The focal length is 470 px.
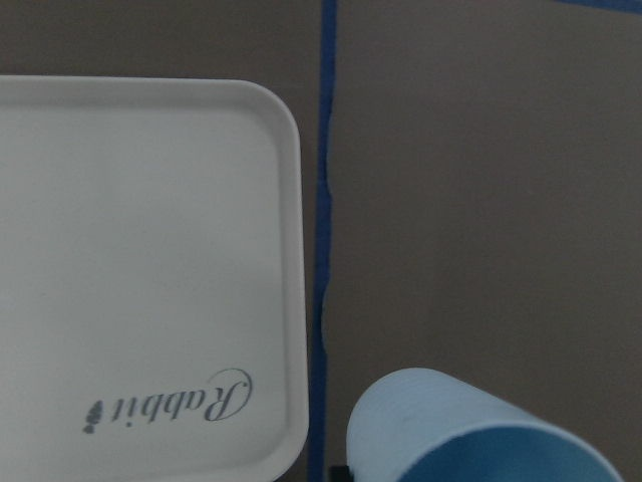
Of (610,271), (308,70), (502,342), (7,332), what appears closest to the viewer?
(7,332)

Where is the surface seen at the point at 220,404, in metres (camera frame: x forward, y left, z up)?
(0.273, 0.059, -0.094)

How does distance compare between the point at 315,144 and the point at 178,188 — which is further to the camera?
the point at 315,144

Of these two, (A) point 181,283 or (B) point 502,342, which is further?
(B) point 502,342

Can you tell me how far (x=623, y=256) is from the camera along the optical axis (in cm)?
33.6

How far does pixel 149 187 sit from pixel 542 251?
25.8 centimetres

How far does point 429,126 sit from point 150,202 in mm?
181

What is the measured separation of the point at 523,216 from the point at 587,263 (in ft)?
0.198

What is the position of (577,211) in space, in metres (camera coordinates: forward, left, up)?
(0.328, -0.180, 0.023)

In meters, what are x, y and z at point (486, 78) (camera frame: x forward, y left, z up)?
(0.317, -0.112, 0.112)

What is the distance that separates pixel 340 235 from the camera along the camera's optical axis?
0.290m

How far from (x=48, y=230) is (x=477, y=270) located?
260 millimetres

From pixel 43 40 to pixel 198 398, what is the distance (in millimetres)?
219

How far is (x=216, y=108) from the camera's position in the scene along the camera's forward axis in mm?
276

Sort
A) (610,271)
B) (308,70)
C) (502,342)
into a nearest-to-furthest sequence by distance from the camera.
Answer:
(308,70) < (502,342) < (610,271)

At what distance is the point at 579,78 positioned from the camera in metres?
0.333

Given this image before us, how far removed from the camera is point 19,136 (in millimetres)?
252

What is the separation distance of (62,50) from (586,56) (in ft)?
1.133

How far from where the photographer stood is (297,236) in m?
0.284

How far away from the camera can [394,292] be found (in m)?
0.297

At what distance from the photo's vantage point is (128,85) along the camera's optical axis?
0.869ft

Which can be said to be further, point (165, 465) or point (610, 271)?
point (610, 271)

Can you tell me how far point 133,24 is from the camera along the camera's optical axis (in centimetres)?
26.9
